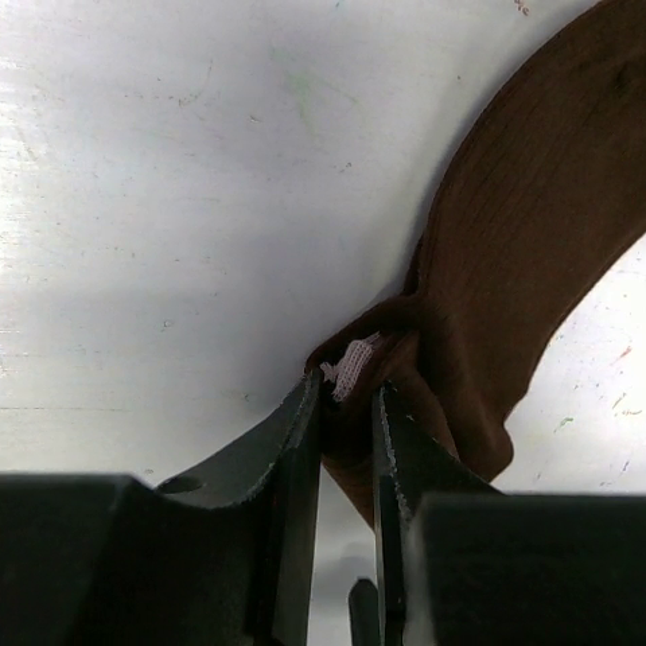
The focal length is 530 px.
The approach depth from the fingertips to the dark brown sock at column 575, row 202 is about 6cm.
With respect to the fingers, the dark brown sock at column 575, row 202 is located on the right.
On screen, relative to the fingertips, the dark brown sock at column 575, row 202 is higher.
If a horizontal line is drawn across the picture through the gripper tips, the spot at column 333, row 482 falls below it.
